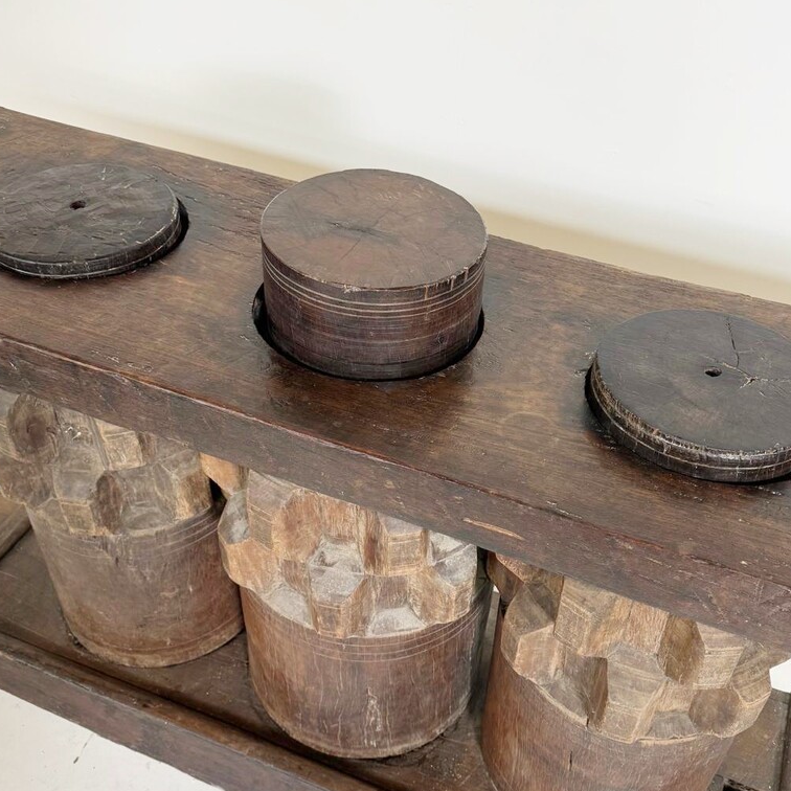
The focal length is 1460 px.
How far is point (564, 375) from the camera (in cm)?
109.7
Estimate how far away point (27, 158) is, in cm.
128.3
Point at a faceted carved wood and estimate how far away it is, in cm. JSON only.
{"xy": [348, 615], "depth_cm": 120.1}
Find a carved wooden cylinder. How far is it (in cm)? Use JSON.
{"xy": [610, 710], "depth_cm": 114.6}
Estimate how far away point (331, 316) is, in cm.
105.7
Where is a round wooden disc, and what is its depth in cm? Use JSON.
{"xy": [708, 394], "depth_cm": 104.3}
